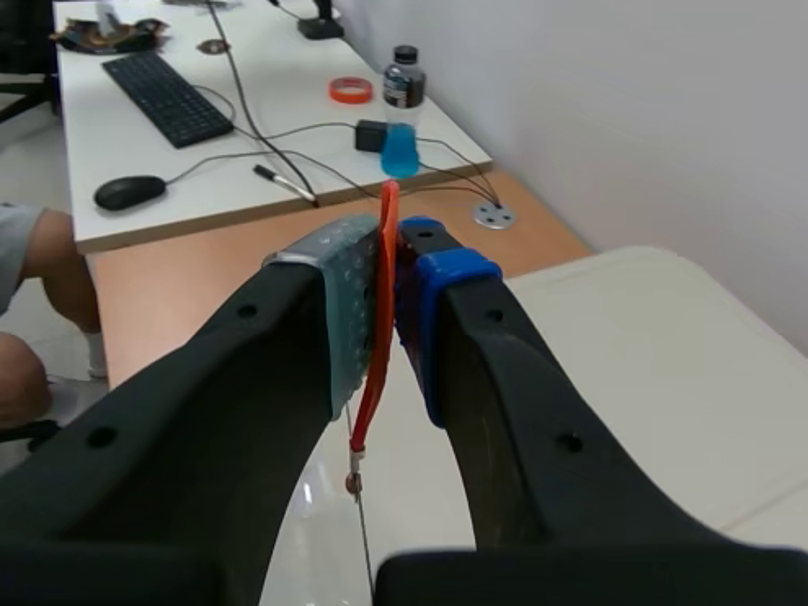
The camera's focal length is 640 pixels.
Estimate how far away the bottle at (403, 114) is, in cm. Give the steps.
Actual size: about 22.4 cm
Opposite edges: (402, 177), (405, 46)
Size in pixels = sqrt((405 - 402)^2 + (177 - 46)^2) = 131 px
Depth = focal length * actual size / size in pixels = 640 * 22.4 / 131 = 109.4 cm
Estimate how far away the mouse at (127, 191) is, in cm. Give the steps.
Actual size: about 9.8 cm
Opposite edges: (97, 202), (162, 180)
Size in pixels = sqrt((162 - 97)^2 + (202 - 180)^2) = 69 px
Depth = focal length * actual size / size in pixels = 640 * 9.8 / 69 = 90.9 cm
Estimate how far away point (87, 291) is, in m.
1.230
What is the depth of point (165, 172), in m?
1.052
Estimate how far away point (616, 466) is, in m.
0.062
